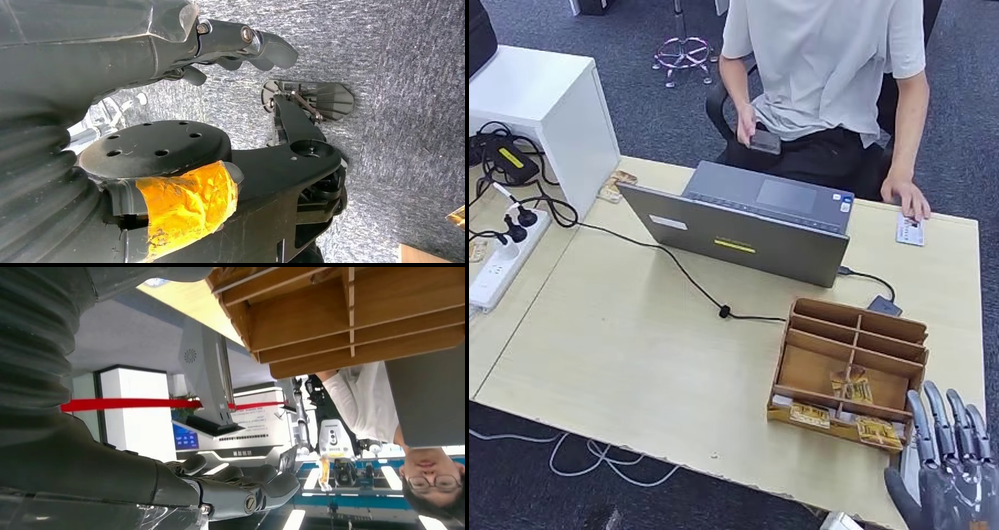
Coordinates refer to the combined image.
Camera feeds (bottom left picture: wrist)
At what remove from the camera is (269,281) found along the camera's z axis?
189mm

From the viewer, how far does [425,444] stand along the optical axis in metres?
0.274

